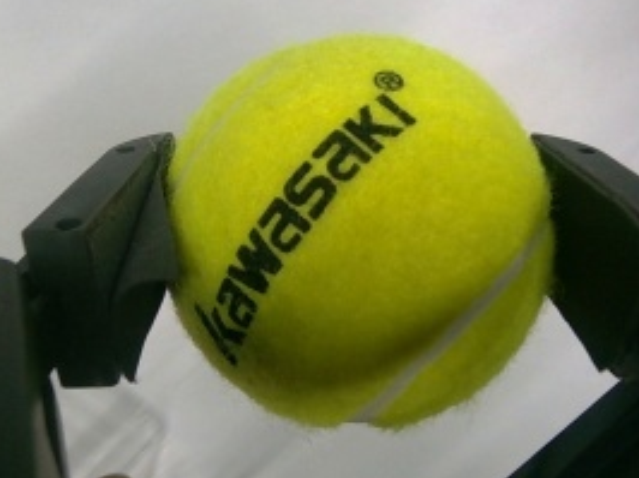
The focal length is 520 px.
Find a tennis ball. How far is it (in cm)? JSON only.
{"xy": [359, 193], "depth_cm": 7.3}
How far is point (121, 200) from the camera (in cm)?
8.3
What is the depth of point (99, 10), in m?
0.177
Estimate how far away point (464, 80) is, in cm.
8.5
